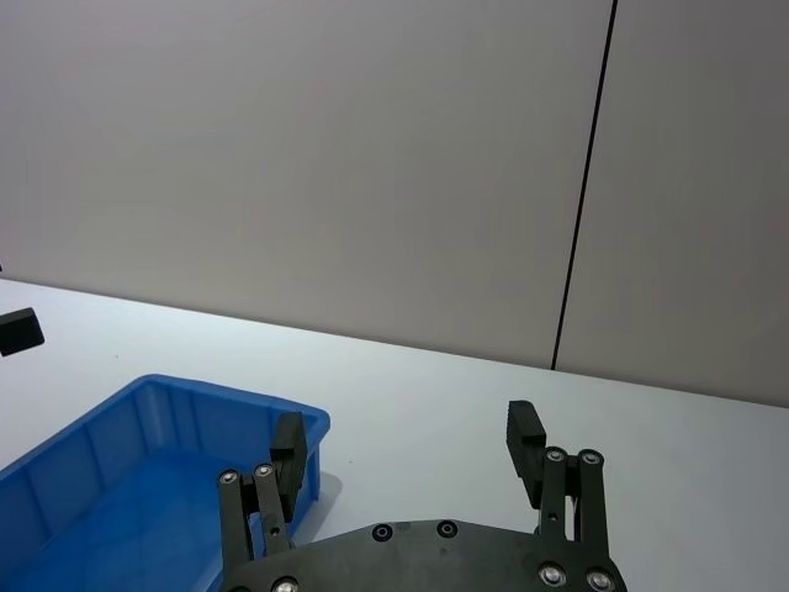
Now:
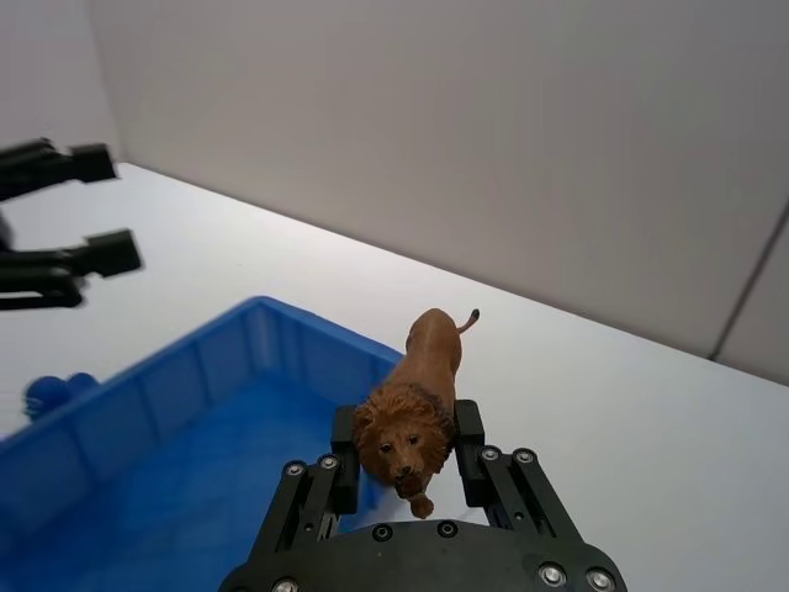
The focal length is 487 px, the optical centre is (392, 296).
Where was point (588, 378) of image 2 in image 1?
[457, 400]
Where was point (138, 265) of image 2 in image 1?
[39, 342]
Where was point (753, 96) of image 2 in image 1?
[528, 165]
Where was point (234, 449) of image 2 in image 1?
[138, 527]
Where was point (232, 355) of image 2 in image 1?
[125, 437]
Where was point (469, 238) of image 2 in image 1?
[339, 301]
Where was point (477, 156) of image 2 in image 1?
[335, 228]
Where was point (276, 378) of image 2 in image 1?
[172, 453]
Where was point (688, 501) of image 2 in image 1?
hidden
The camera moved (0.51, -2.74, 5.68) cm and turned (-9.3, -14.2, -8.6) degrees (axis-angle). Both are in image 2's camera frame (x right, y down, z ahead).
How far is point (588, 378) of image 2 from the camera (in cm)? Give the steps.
Match in image 1: (457, 400)
Lens distortion: small
With the camera's turn undone = (457, 400) rotated by (9.3, 14.2, 8.6) degrees = (572, 341)
Shift in y = 341 - 378 = -37 px
Pixels from centre = 341 - 296 = 45 px
Depth = (focal length * move down - pixels from centre * move ahead) / shift = (487 * (-2.74) - 45 * 5.68) / (-37) = (-1334.38 - 255.6) / (-37) = -1589.98 / (-37) = 43.0 cm
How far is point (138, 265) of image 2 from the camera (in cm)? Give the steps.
Match in image 1: (39, 342)
Lens distortion: small
With the camera's turn undone = (39, 342) rotated by (9.3, 14.2, 8.6) degrees = (199, 223)
Shift in x = 199 - 138 = 61 px
Pixels from centre = 199 - 392 = -193 px
Depth = (focal length * move right - pixels from centre * move ahead) / shift = (487 * 0.51 - (-193) * 5.68) / 61 = (248.37 - (-1096.24)) / 61 = 1344.61 / 61 = 22.0 cm
